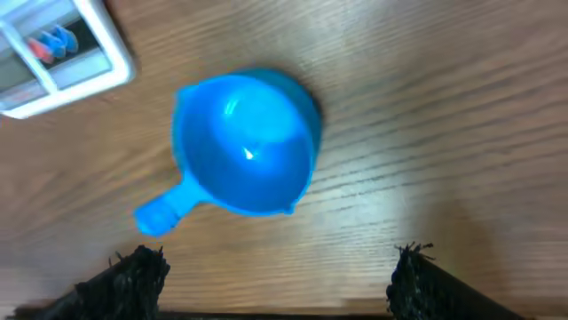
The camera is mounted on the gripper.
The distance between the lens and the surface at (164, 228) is 0.185 m.
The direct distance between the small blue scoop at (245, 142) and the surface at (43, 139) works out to 0.218 m.
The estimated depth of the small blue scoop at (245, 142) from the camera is 0.207 m.
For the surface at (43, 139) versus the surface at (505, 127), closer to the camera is the surface at (505, 127).
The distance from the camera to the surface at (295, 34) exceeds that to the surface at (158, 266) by 0.088 m.
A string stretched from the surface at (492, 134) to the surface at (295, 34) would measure 0.135 m.
